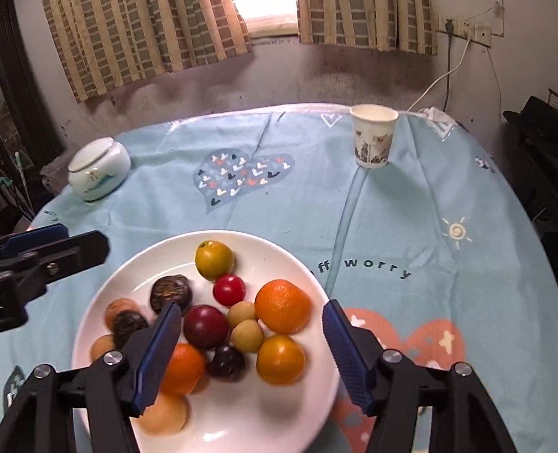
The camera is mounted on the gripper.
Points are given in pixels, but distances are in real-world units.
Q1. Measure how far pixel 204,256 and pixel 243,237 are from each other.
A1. Roughly 1.7 in in a straight line.

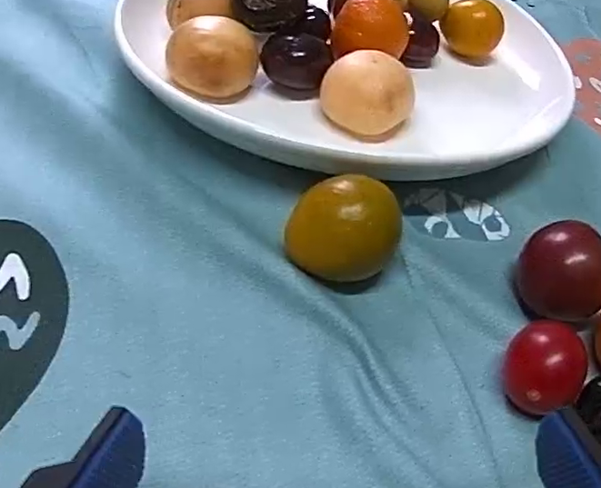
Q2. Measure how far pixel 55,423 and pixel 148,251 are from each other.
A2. Roughly 2.9 in in a straight line.

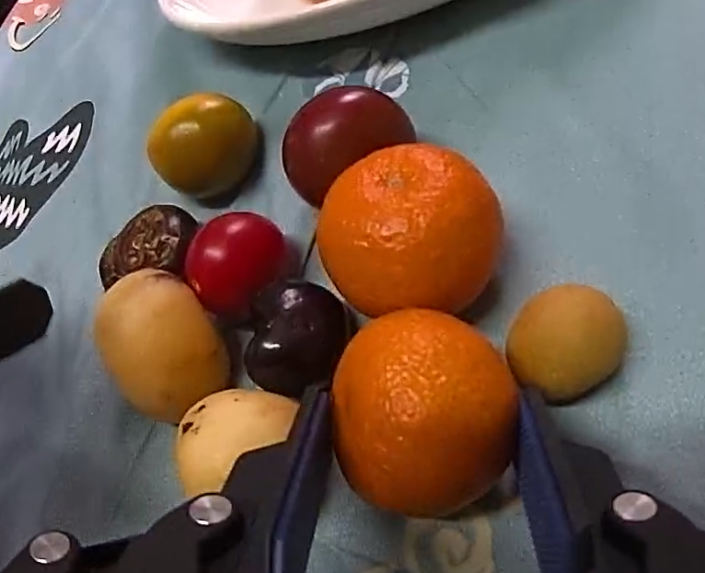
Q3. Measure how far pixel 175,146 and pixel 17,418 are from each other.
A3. Roughly 5.2 in in a straight line.

